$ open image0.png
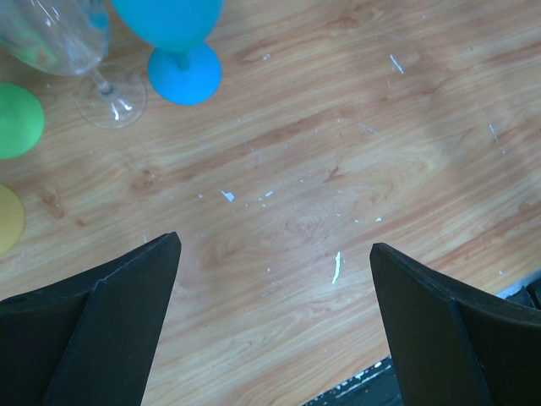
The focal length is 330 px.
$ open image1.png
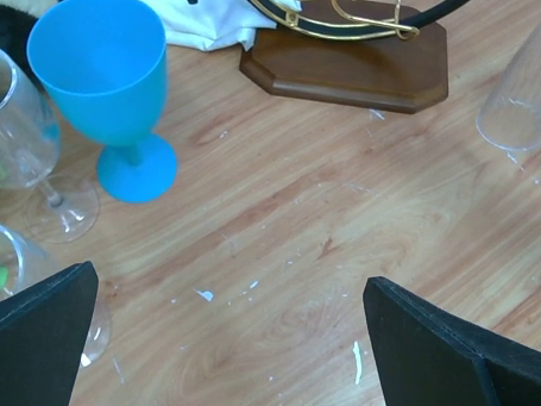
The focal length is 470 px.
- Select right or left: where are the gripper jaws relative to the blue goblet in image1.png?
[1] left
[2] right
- 2
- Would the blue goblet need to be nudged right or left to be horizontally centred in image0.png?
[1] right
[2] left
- 1
